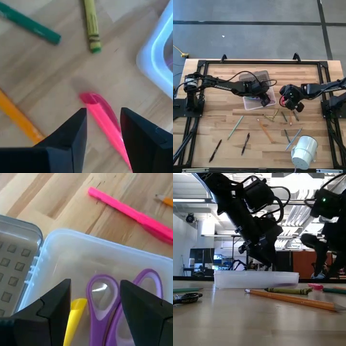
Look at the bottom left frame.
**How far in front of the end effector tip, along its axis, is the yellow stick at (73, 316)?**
About 19mm.

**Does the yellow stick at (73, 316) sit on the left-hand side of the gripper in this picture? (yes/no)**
Yes.

